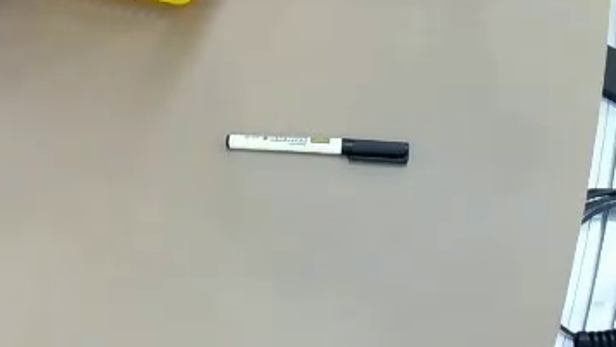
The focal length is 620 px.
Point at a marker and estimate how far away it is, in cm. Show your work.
Position in the image: (359, 151)
Edge pixels: (226, 140), (407, 154)
Span in the image = √((407 - 226)² + (154 - 140)²) = 182 px
True span ≈ 13.6 cm
Depth = focal length × true span / span in the image = 620 × 13.6 / 182 = 46.3 cm
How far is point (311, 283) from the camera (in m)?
0.435
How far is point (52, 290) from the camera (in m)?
0.444
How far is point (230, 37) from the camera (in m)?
0.510
